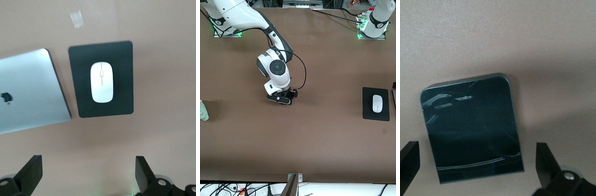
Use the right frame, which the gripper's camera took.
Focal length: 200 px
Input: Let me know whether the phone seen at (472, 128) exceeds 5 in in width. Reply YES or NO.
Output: NO
